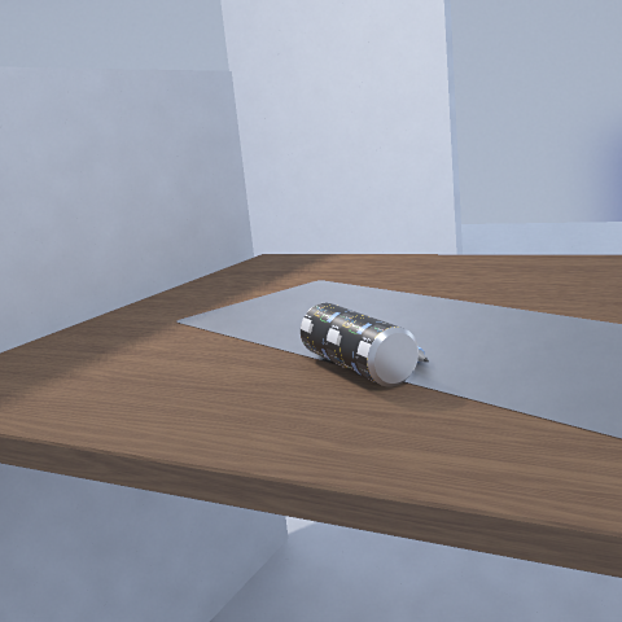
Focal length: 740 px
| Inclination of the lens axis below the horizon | 15 deg |
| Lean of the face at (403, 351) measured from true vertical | 0 deg |
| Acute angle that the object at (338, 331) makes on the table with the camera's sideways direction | 62 deg |
